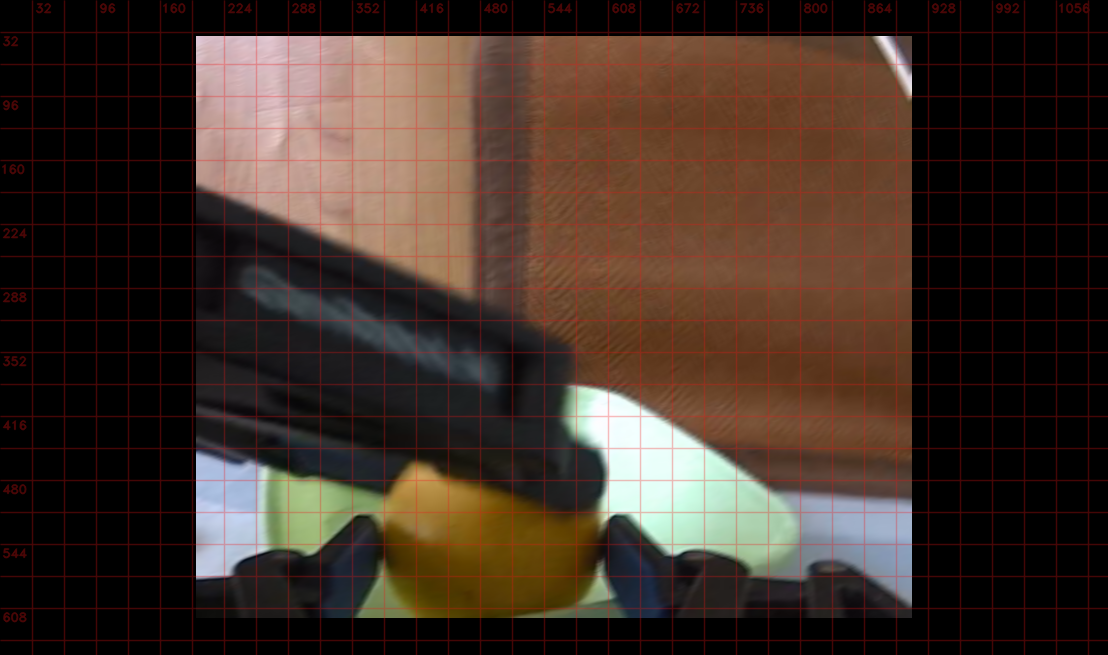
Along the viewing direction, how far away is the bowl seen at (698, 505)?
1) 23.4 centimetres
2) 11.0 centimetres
1

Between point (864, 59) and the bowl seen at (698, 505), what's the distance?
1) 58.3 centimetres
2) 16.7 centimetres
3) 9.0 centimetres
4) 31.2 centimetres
4

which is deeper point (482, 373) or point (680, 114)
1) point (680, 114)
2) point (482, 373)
1

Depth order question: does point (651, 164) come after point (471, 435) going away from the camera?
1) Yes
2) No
1

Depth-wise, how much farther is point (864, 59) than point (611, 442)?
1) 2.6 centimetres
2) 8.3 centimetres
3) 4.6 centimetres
3

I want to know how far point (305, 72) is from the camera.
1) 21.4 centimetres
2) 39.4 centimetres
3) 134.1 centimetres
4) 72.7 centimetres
2

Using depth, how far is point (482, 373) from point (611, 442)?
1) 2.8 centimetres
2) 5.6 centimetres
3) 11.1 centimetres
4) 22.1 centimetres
4

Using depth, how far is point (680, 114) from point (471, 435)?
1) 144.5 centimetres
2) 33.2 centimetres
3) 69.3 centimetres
2

